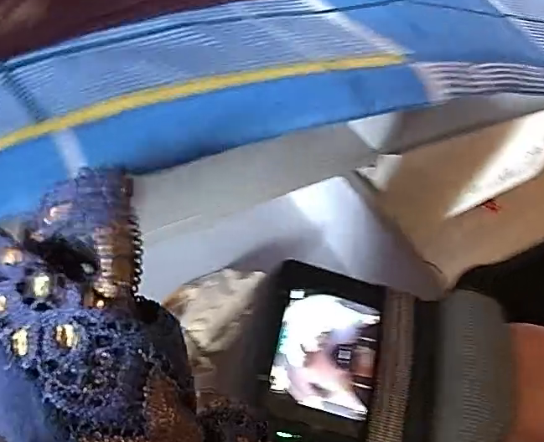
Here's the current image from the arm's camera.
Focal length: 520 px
(1) Estimate the true distance between the point at column 441, row 18 and the point at column 292, row 63. (in centimeters)
Solution: It comes to 11.5 centimetres.
(2) Is the point at column 256, row 374 further back in the scene than the point at column 125, row 349? Answer yes or no.
Solution: yes
(3) Measure the straight-line distance from the point at column 107, row 117 to the point at column 360, row 391. (in centimeters)
Solution: Somewhere around 12.3 centimetres.
(4) Which one is closer to the lens, the point at column 107, row 117 or the point at column 360, row 391, in this image?
Solution: It's the point at column 107, row 117.
